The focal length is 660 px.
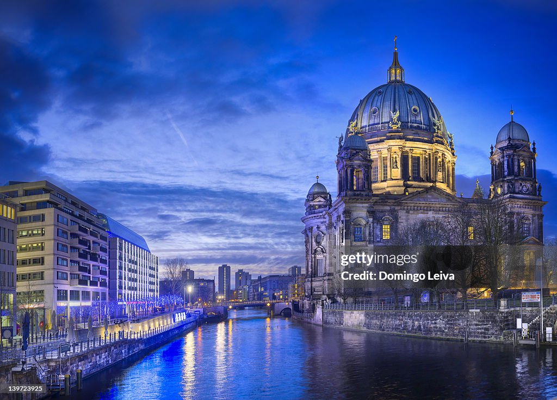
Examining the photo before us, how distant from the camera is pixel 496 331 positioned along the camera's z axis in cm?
6819

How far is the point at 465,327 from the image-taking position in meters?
71.9

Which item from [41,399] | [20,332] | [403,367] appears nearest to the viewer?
[41,399]

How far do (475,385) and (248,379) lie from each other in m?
17.5

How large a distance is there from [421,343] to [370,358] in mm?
12661

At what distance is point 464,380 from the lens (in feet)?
159

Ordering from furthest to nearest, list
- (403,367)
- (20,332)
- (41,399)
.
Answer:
(20,332)
(403,367)
(41,399)

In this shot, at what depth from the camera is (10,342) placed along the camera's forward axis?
162 ft

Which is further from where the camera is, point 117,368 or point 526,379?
point 117,368

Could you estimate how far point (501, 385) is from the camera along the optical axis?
45.8 metres

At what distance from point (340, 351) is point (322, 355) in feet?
9.71

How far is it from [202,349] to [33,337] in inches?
861

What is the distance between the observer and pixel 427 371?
52.9 metres

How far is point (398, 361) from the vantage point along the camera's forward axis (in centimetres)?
5978

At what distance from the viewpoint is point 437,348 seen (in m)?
67.4

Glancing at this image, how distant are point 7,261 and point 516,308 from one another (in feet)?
175

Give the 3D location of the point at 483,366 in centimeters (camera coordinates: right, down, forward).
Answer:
(1658, 1348, 5375)

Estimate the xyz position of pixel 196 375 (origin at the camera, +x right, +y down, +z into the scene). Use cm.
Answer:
(-682, 1460, 5531)

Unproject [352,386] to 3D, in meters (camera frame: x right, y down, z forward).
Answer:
(5.32, 13.47, 47.91)

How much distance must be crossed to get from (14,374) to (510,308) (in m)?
47.6

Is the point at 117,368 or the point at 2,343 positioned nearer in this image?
the point at 2,343

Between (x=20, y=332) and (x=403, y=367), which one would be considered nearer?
(x=403, y=367)

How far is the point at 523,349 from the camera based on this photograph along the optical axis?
204ft
